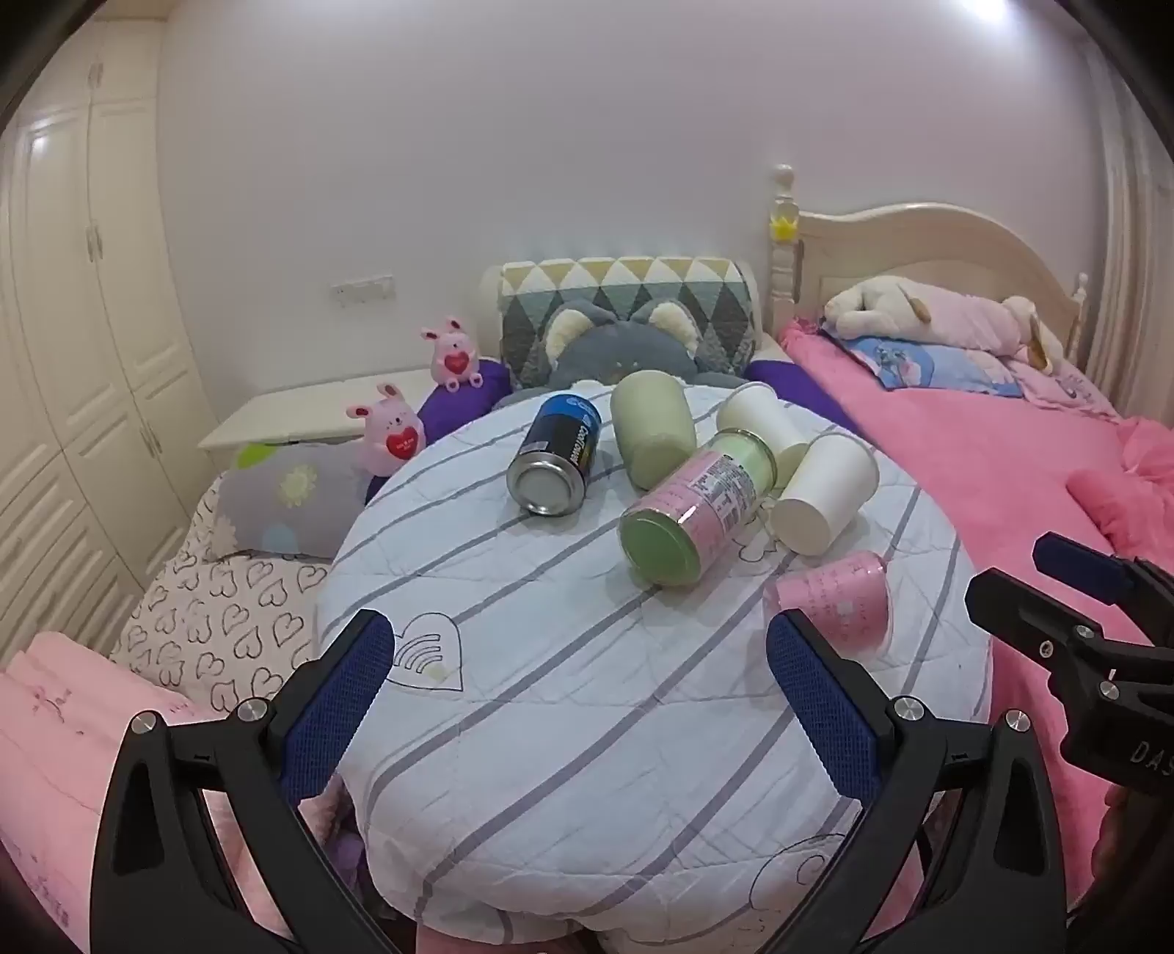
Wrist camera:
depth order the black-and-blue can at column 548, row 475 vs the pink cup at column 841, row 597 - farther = black-and-blue can
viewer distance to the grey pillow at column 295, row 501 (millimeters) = 933
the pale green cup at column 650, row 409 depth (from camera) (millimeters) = 389
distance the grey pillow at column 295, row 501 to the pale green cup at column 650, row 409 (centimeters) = 92
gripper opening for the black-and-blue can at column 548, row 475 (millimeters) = 57
